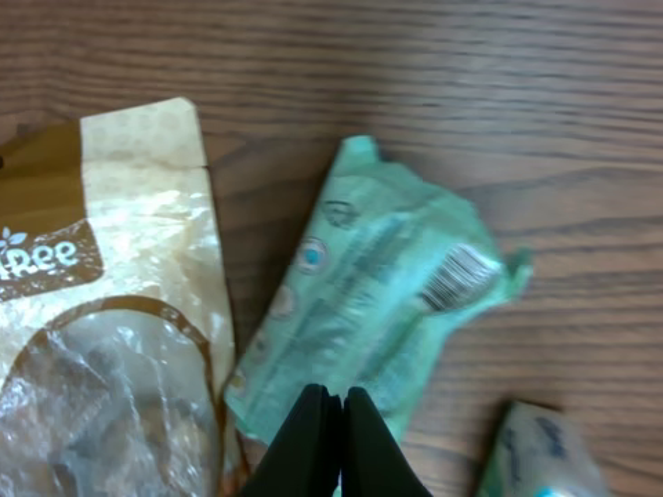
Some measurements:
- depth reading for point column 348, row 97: 164 millimetres.
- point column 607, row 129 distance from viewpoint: 157 millimetres.
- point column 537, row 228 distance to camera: 168 millimetres.
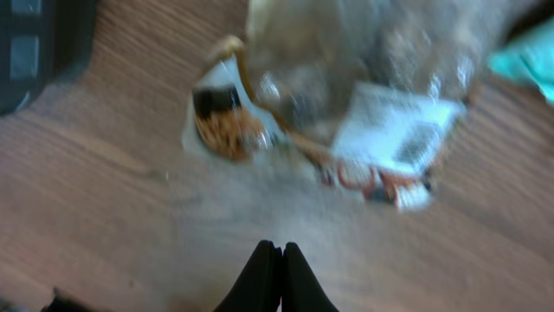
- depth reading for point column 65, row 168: 225 millimetres.
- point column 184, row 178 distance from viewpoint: 203 millimetres.
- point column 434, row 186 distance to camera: 166 millimetres.
